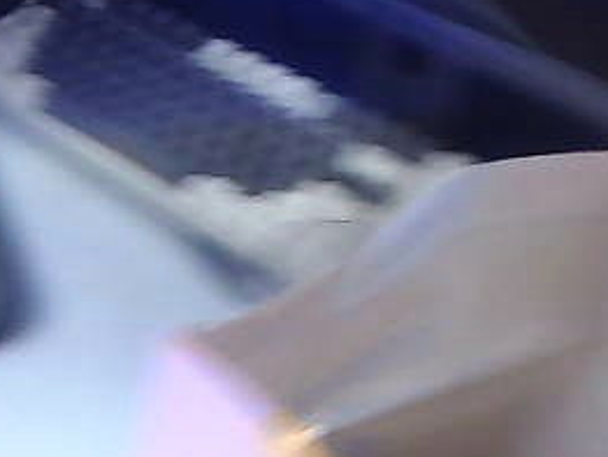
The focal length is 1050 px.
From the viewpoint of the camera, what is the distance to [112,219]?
0.650m

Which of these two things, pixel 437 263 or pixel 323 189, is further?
pixel 323 189

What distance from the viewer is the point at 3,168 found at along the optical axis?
667mm

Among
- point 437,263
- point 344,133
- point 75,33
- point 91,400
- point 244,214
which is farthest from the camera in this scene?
point 75,33

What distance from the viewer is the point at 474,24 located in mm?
521

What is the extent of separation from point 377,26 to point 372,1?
12.5 centimetres

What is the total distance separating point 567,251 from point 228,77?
0.447 m

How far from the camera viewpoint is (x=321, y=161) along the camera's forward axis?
2.118ft

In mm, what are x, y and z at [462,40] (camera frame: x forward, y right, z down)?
(528, 75, -88)

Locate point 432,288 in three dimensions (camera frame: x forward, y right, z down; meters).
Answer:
(0.259, 0.031, 0.015)

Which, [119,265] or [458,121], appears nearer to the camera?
[119,265]

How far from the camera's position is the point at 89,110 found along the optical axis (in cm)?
66.7

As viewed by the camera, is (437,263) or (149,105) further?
(149,105)

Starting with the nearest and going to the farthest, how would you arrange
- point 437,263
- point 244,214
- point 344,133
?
1. point 437,263
2. point 244,214
3. point 344,133

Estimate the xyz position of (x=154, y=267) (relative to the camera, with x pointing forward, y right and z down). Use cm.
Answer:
(62.4, -8.9, 2.3)

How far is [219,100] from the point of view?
2.219 feet

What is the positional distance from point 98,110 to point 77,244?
9.3 centimetres

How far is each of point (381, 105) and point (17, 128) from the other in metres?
0.239

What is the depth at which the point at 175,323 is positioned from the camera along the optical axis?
593 mm

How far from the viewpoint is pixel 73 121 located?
66.1cm

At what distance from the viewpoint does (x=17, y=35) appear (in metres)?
0.711

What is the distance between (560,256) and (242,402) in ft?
0.351
